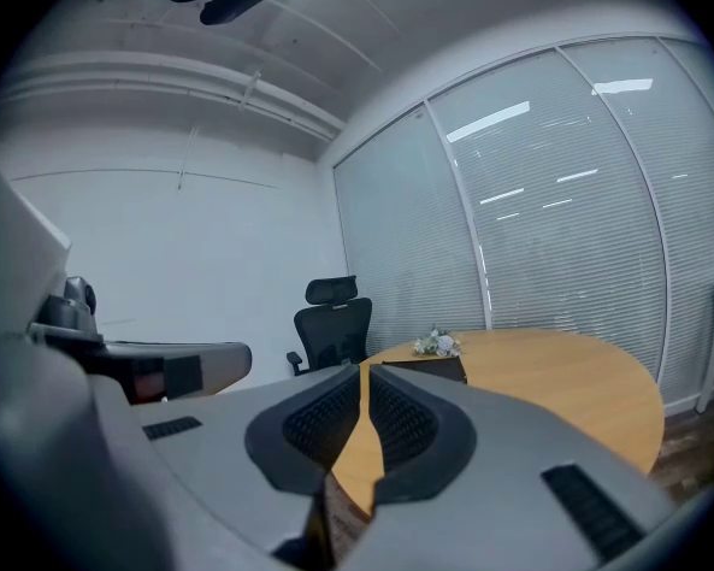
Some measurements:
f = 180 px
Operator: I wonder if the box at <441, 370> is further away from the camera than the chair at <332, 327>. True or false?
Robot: false
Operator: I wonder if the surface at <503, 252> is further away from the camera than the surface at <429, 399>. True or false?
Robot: true
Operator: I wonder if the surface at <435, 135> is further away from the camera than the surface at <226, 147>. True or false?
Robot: false
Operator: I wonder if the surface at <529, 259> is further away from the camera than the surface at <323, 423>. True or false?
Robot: true
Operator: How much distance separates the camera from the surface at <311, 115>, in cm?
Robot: Roughly 134.8 cm.
